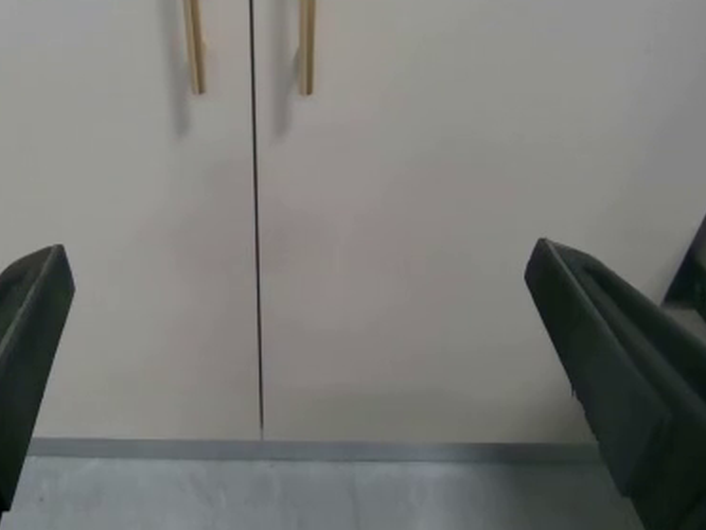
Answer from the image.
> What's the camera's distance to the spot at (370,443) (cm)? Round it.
86
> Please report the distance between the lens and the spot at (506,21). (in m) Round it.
0.49
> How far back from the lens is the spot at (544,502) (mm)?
878
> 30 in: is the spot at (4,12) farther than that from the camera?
No.
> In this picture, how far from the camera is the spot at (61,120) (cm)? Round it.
49
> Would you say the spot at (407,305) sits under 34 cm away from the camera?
No.
